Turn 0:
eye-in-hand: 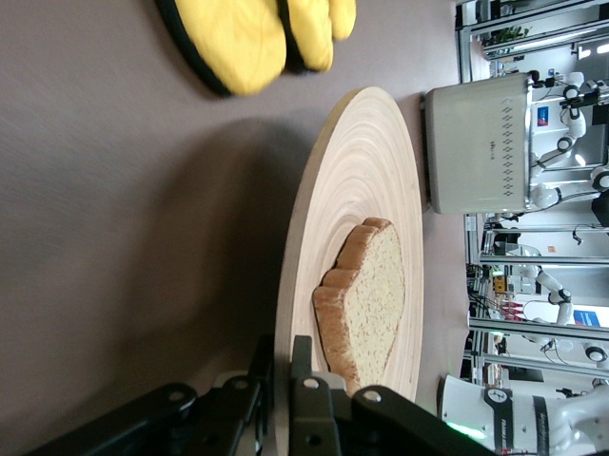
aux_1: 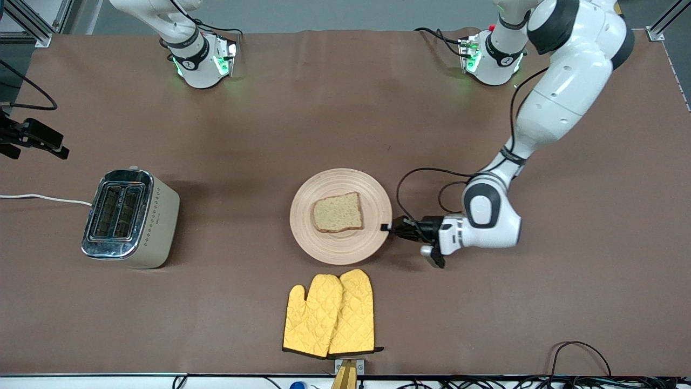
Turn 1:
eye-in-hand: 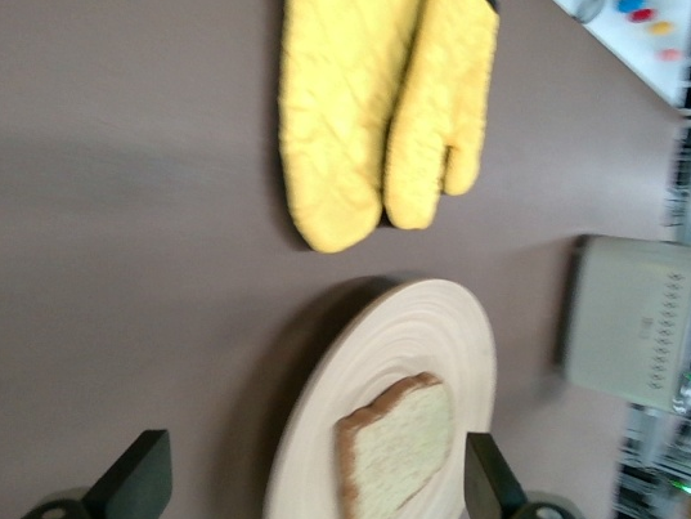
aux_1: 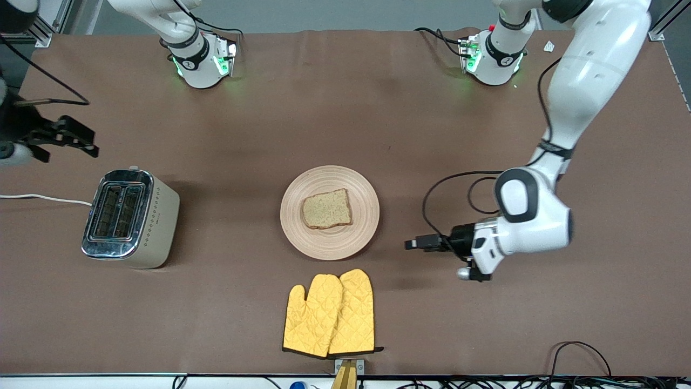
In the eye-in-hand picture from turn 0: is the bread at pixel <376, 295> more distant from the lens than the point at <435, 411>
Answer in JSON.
{"value": false}

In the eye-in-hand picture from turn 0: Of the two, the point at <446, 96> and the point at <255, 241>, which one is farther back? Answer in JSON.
{"value": "point at <446, 96>"}

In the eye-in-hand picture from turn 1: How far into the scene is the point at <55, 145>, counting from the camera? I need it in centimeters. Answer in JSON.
{"value_cm": 23.1}

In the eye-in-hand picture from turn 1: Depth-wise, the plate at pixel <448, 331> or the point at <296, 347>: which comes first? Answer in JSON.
{"value": "point at <296, 347>"}

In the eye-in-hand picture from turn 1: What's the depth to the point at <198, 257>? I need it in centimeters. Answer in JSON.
{"value_cm": 29.5}

